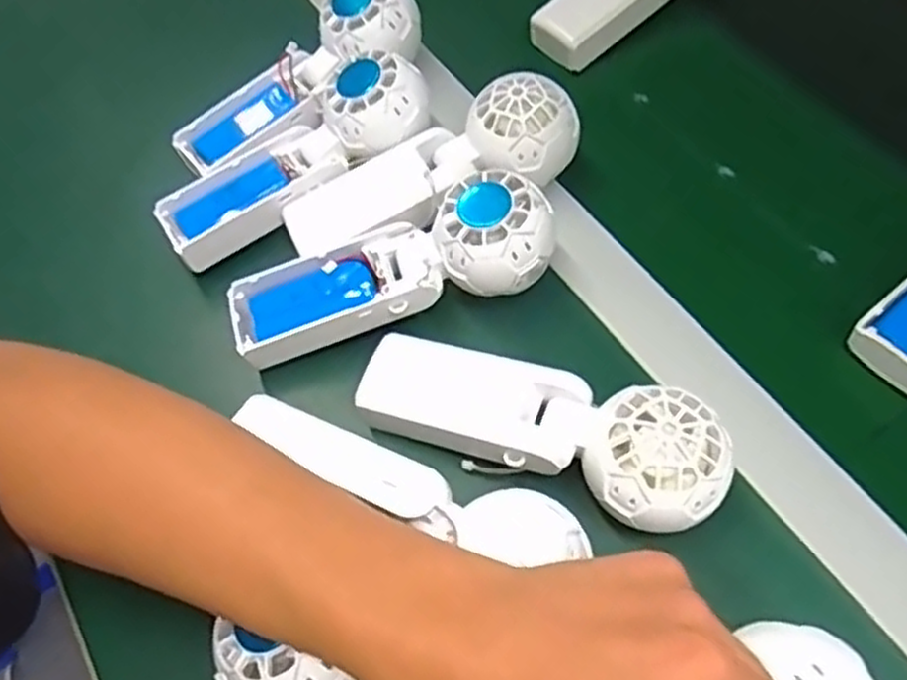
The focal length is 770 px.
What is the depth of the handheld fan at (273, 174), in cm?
45.8
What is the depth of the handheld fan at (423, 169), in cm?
44.8
